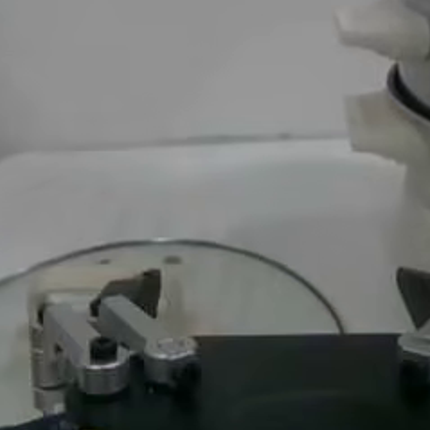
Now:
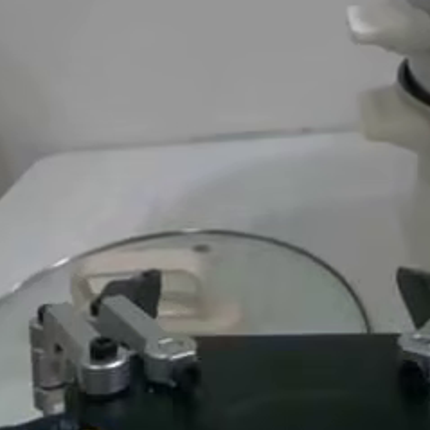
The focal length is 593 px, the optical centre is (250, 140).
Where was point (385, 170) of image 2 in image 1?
[367, 180]
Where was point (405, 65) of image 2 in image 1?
[395, 72]
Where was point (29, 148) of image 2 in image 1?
out of view
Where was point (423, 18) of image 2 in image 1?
[419, 21]
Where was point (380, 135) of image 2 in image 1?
[366, 146]
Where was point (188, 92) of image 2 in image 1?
[164, 93]
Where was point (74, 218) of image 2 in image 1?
[38, 223]
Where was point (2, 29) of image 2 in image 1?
out of view
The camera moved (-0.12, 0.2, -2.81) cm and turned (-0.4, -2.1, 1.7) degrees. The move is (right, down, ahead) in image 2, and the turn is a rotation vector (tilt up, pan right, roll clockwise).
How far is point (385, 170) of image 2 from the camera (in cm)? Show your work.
Same point in image 1: (367, 180)
Lens distortion: small
Without the rotation = (367, 180) rotated by (0.4, 2.1, -1.7) degrees = (391, 172)
Parallax in x = 391 - 385 = 6 px, too small to triangulate
Estimated depth ≈ 60.5 cm
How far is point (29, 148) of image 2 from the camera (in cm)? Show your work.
Same point in image 1: out of view, so can't triangulate
Estimated depth ≈ 74.4 cm
